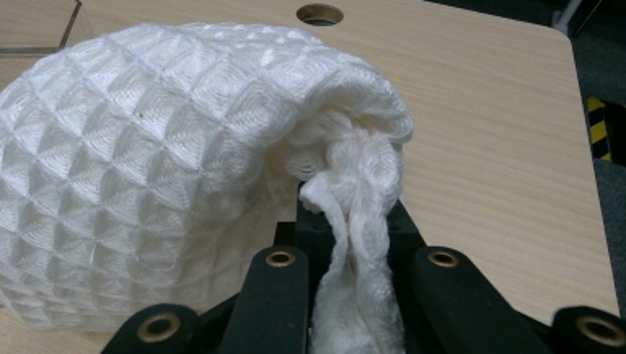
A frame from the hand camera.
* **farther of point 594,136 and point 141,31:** point 594,136
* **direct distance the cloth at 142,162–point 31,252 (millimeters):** 40
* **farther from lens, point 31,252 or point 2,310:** point 2,310
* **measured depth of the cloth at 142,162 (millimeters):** 79
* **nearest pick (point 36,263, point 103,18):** point 36,263
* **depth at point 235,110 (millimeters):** 77
